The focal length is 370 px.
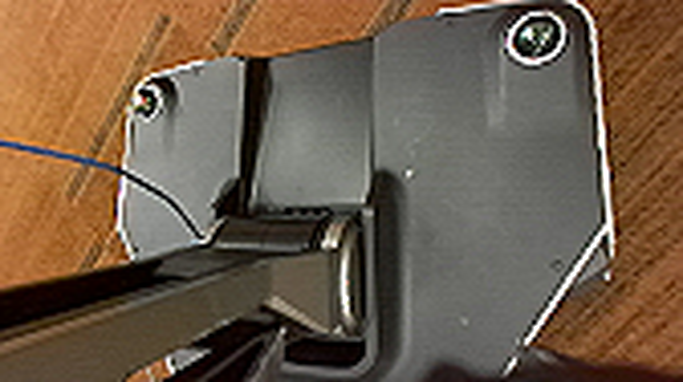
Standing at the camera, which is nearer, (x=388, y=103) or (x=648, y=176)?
(x=388, y=103)

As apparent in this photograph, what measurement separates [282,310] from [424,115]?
260 mm

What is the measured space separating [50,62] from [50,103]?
0.121 meters

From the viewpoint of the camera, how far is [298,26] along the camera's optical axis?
0.780 meters

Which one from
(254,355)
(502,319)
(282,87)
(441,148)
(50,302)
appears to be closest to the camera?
(254,355)

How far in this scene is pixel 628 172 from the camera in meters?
0.563

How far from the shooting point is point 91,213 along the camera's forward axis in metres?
1.037

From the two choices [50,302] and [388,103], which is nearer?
[50,302]

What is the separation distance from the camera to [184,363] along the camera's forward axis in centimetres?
49.7

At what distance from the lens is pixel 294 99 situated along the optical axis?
1.737 feet

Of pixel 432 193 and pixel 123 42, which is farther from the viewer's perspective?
pixel 123 42

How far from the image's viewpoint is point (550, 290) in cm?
35.3

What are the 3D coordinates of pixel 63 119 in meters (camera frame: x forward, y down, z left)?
(1.070, -0.208, 0.811)

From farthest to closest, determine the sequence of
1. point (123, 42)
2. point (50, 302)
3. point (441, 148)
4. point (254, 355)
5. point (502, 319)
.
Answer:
point (123, 42), point (441, 148), point (502, 319), point (50, 302), point (254, 355)

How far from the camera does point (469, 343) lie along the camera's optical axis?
0.370 meters

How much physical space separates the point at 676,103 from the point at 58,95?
1435mm

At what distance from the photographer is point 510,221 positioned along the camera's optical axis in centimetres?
37.3

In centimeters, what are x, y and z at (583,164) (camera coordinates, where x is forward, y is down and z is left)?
(35.6, -2.6, -23.5)

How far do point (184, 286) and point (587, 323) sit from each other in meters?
0.625

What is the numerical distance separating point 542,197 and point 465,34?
0.642 feet

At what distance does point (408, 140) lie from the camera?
0.416 meters

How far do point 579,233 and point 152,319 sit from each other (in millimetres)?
364

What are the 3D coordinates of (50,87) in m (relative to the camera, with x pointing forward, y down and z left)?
(1.089, -0.309, 0.862)
